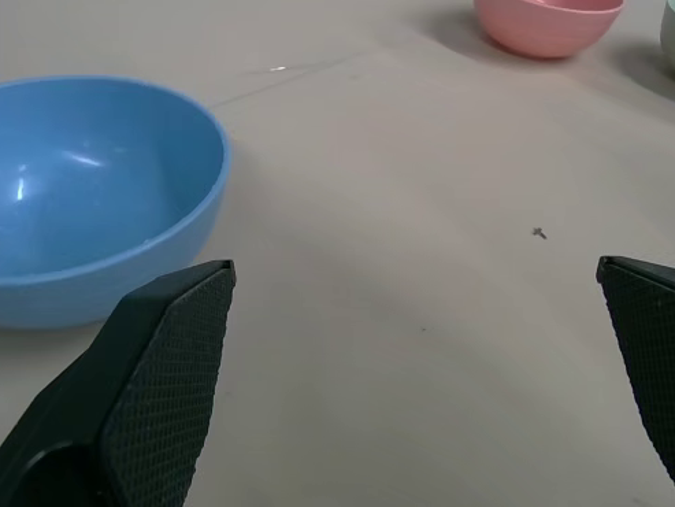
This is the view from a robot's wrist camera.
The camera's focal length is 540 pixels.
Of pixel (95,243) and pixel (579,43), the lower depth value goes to pixel (95,243).
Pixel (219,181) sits 196 millimetres from the camera.
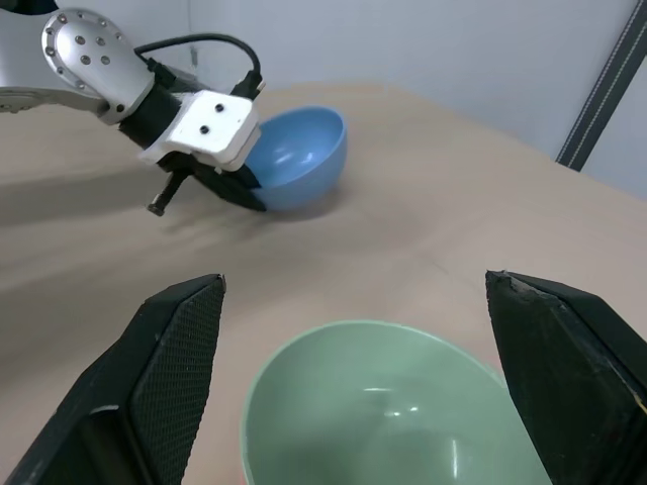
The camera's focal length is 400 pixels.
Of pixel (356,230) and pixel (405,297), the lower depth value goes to pixel (405,297).
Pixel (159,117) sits 283 millimetres from the camera.
